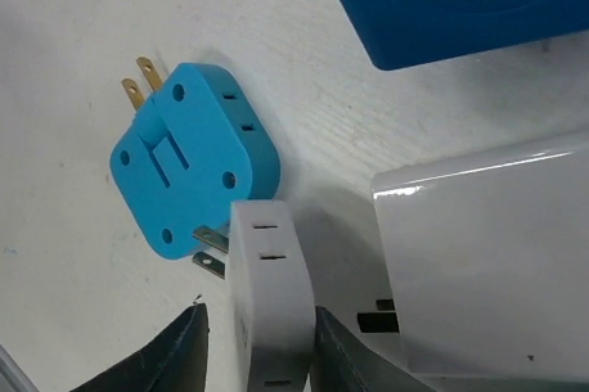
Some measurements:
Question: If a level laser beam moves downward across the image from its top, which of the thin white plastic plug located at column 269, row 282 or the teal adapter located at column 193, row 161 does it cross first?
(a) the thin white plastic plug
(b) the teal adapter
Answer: b

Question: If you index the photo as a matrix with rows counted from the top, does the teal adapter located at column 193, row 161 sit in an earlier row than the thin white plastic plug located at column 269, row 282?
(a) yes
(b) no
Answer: a

